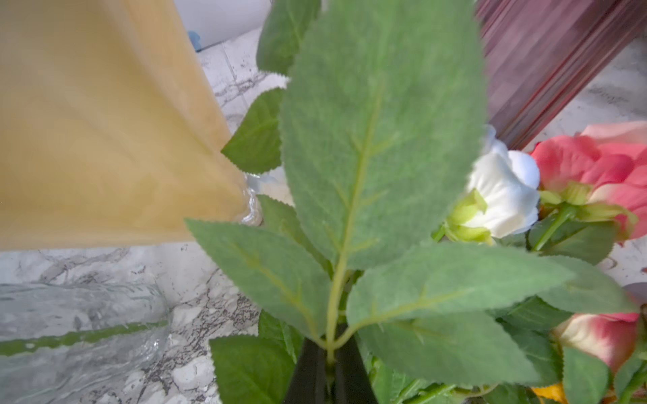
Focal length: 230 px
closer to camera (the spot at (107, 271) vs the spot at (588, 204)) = The spot at (588, 204)
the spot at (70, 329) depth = 16.4 centimetres
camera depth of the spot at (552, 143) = 15.2 centimetres
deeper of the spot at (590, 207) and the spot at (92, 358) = The spot at (92, 358)
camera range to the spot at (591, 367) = 13.5 centimetres
